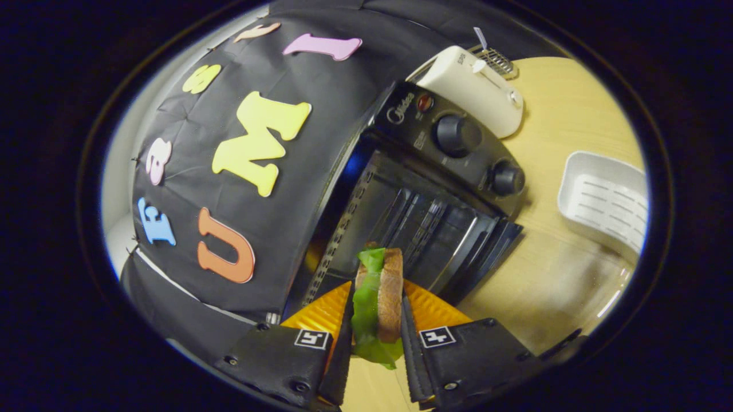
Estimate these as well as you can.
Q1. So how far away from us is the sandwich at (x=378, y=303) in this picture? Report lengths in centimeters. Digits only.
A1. 10.7

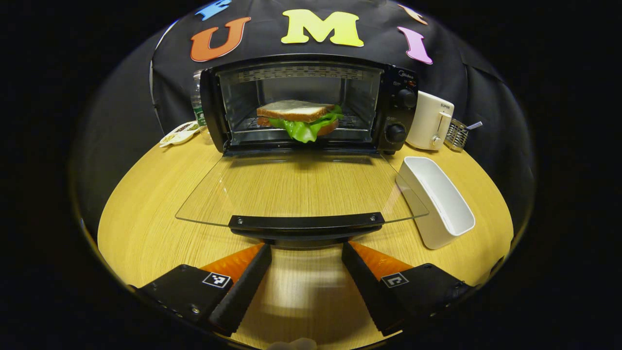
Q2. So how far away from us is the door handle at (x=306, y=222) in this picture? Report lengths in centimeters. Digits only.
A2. 12.1

